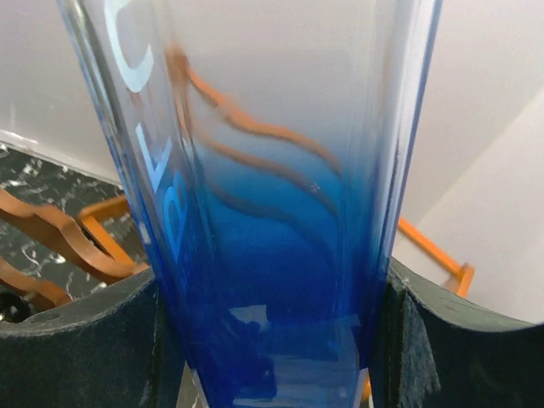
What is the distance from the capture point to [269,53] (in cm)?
6.1

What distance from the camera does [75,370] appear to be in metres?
0.065

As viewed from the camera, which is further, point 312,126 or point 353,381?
point 353,381

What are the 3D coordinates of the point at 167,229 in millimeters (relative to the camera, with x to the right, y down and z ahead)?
(-23, 6, 83)

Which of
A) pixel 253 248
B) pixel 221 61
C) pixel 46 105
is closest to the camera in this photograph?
pixel 221 61

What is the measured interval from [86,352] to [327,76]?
0.065 meters

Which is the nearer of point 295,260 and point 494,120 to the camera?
point 295,260

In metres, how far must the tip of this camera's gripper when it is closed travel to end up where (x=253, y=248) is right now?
0.067

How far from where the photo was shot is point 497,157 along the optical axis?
0.600 metres

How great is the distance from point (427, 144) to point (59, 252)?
1.919 ft

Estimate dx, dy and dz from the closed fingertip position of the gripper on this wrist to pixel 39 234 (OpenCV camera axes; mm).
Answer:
(-201, 7, 178)

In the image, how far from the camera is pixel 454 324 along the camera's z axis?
61 mm

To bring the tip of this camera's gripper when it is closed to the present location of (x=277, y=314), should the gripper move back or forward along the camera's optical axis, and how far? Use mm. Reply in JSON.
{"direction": "back", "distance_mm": 55}

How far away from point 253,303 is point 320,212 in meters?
0.031

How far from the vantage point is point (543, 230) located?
18.15 inches

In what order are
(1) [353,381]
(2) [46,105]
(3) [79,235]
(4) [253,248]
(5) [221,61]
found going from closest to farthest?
1. (5) [221,61]
2. (4) [253,248]
3. (1) [353,381]
4. (3) [79,235]
5. (2) [46,105]

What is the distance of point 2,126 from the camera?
0.709 meters

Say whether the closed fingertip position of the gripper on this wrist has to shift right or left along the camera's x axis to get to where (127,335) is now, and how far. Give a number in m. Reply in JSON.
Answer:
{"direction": "left", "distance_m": 0.036}

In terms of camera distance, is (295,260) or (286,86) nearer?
(286,86)

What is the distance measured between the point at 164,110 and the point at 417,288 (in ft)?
0.233

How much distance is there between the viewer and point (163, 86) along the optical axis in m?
0.066

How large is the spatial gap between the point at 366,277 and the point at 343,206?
0.073 ft

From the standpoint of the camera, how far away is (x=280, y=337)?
0.099 m

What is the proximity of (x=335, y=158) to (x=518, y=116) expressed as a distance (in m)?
0.661

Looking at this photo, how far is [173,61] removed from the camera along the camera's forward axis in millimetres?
64

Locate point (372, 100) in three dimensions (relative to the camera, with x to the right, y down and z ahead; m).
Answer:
(0.018, -0.018, 0.064)

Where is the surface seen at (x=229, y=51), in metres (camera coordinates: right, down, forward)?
(-0.007, -0.025, 0.062)
